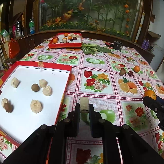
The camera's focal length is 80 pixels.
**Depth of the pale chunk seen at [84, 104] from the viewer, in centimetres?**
11 cm

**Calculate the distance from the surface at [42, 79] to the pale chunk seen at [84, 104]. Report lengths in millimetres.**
182 mm

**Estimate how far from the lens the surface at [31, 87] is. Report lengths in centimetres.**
18 cm

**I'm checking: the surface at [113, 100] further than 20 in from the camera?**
no

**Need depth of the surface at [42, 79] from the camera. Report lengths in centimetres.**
23 cm

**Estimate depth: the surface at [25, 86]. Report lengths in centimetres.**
20 cm

